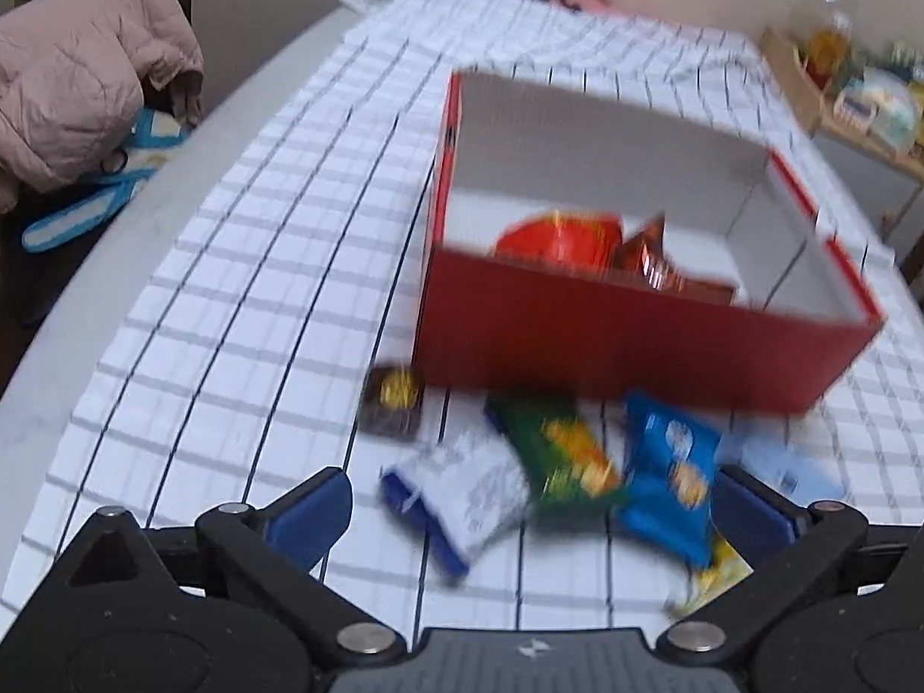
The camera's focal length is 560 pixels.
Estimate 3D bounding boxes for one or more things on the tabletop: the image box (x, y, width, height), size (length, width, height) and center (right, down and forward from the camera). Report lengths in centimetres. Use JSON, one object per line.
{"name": "white and blue packet", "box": [381, 426, 148, 153], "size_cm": [6.3, 6.0, 1.9], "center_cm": [-0.1, 7.4, 27.5]}
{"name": "green snack packet", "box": [485, 395, 139, 121], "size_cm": [7.8, 4.7, 3.6], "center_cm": [4.5, 5.7, 28.7]}
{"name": "blue snack packet", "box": [617, 393, 104, 176], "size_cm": [8.5, 5.8, 3.4], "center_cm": [11.1, 7.5, 28.6]}

